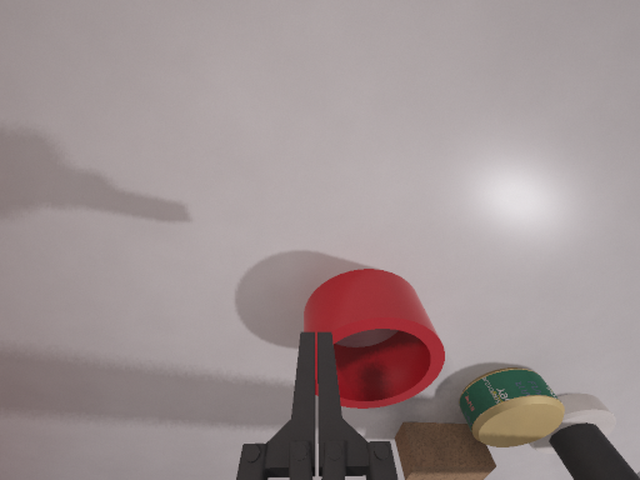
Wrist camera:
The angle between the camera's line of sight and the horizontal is 60°.
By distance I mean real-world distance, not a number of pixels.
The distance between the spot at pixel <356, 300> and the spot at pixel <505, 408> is 19.1 centimeters.
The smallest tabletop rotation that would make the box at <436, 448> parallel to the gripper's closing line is 9°.
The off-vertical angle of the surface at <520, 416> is 90°.
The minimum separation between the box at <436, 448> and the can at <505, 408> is 2.1 centimeters.
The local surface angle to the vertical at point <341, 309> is 0°.
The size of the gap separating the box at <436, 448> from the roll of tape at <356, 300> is 12.7 centimeters.
